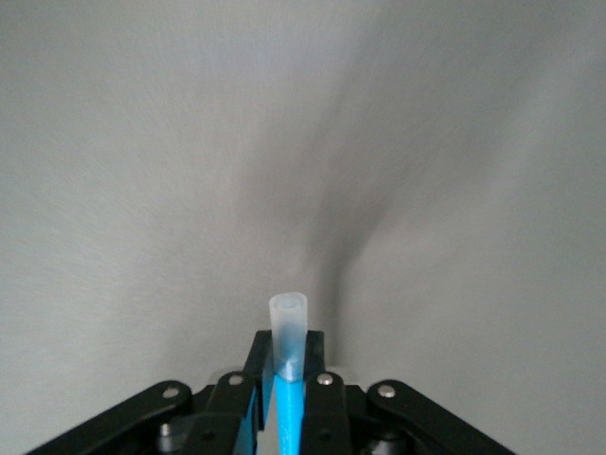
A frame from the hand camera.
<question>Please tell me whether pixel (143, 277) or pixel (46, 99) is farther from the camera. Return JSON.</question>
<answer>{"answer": "pixel (143, 277)"}</answer>
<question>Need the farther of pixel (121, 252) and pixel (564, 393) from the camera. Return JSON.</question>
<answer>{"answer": "pixel (564, 393)"}</answer>
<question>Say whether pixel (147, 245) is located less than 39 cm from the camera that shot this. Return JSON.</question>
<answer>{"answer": true}</answer>
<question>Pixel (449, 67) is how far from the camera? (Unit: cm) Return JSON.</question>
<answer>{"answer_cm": 19.2}</answer>
